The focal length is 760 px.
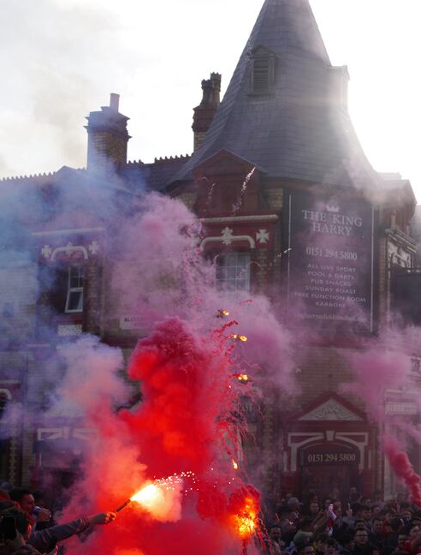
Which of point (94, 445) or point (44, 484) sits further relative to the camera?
point (44, 484)

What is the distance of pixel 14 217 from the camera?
2228 cm

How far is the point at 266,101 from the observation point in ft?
71.4

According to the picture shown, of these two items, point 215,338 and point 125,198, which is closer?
point 215,338

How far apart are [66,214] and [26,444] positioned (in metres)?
6.76

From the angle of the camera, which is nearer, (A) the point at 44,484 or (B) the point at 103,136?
(A) the point at 44,484

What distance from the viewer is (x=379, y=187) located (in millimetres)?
20888

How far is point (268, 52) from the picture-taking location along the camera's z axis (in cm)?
2208

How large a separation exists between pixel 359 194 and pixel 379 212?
0.79 metres

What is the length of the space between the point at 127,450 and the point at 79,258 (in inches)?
562

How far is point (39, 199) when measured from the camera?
73.1ft

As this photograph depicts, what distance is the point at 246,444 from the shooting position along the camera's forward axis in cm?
1857

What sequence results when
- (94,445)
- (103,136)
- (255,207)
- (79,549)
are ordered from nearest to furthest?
(79,549), (94,445), (255,207), (103,136)

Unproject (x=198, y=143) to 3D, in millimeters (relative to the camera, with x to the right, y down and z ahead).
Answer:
(-400, -4328, 25075)

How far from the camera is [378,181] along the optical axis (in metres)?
21.9

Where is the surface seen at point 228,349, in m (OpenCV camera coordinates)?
(0.23, 0.93, 9.72)

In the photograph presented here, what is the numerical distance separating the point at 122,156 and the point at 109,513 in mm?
19767

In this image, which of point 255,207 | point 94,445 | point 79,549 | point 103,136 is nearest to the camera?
point 79,549

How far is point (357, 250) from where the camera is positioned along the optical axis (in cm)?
2030

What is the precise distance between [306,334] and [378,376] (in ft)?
8.02

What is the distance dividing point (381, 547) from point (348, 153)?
1351 centimetres

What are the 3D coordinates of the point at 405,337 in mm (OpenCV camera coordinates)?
(5507, 1682, 21305)

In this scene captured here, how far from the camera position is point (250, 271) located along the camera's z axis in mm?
19692
